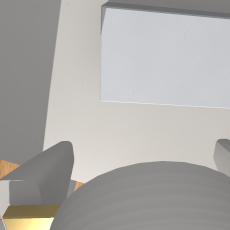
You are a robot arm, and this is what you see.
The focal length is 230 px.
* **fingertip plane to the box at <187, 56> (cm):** 2.7
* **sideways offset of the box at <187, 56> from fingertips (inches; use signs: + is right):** 1.1
